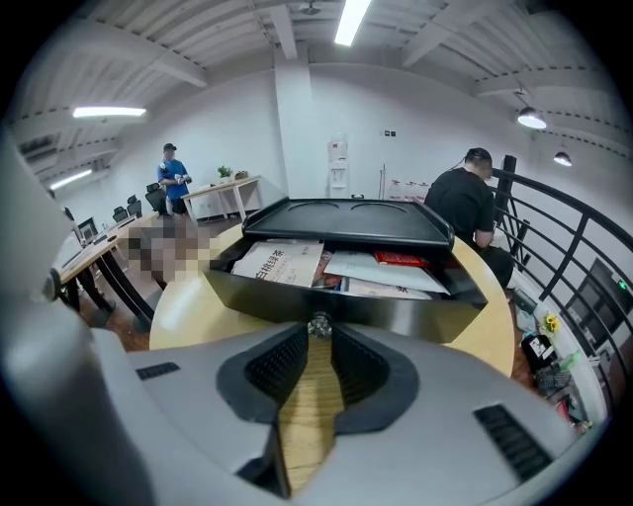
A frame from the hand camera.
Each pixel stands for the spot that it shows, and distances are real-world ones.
Please determine how far apart the spot at pixel x=302, y=111 and the spot at pixel x=352, y=206 are.
2.67 m.
I'd like to know the distance between the spot at pixel x=260, y=133 and the spot at pixel x=209, y=231.
1.95 m.
From the camera, how far is the spot at pixel x=260, y=133?
2.13 m.
How much extra depth does the spot at pixel x=302, y=111 have over the spot at pixel x=352, y=206?
1.62 m.
